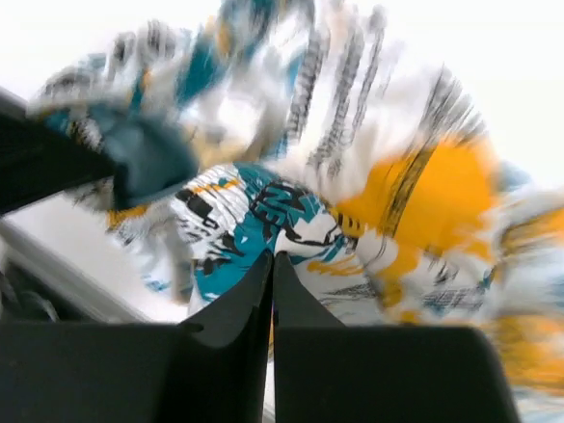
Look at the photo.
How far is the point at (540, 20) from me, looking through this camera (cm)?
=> roughly 26.8 cm
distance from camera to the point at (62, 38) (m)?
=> roughly 0.432 m
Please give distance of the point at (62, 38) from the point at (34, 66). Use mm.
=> roughly 58 mm
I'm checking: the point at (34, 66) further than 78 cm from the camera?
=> no
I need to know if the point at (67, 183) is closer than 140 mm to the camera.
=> no
